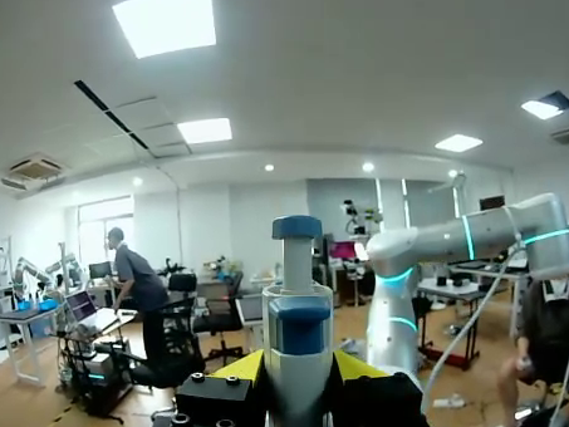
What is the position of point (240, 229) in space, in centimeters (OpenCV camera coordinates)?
(-86.4, 30.0, 520.7)

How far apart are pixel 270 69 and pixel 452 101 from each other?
1.96 m

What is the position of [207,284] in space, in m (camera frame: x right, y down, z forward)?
(-1.091, 0.977, 3.565)

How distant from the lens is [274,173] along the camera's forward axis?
5.05 meters

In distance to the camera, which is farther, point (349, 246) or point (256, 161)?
point (349, 246)

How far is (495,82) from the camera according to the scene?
175.0cm

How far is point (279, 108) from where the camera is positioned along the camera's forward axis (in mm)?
2731

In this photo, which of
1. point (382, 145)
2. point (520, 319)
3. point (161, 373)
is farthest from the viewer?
point (382, 145)

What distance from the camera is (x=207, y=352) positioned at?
2.67 m

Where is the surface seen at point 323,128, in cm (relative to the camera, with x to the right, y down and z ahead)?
(49.5, -112.3, 335.8)

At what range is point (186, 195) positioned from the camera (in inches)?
202.32

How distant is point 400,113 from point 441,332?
108.30 inches

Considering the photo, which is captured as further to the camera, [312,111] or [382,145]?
[382,145]

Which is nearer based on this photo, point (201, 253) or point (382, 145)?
point (382, 145)

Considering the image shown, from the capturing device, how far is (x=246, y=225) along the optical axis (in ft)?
17.18

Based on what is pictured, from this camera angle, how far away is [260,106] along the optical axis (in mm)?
2636

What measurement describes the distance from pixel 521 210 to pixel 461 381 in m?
2.00

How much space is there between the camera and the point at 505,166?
4.58 m

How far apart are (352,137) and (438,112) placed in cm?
132.5

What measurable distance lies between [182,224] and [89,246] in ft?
7.90

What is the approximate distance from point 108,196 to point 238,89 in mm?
4132

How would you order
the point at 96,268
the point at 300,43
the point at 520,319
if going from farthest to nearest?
the point at 96,268
the point at 520,319
the point at 300,43

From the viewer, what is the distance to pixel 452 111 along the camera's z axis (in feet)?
8.39
